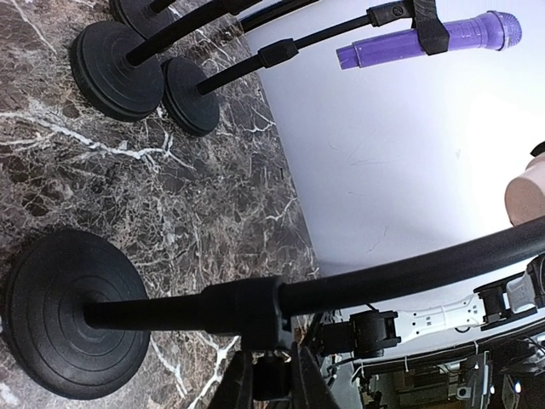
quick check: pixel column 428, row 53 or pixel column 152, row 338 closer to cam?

Pixel column 152, row 338, it seems.

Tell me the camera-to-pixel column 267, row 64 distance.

29.8 centimeters from the camera.

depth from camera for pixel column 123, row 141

The camera is 23.6 centimeters from pixel column 123, row 141.

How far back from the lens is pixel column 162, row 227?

That's 25.6 centimeters.

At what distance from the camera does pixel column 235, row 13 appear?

About 19.2 centimeters from the camera.

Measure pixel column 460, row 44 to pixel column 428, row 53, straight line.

It's about 4.3 centimeters.

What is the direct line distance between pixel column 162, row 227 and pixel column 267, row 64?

Around 20.6 centimeters.

